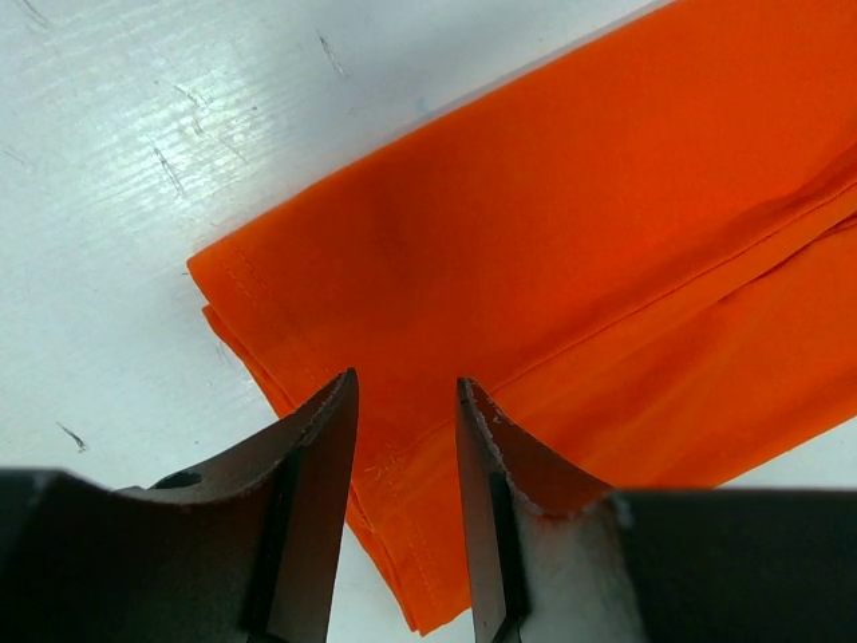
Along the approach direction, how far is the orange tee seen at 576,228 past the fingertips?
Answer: About 7.2 cm.
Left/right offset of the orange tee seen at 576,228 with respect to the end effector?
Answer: Right 6.1 cm.
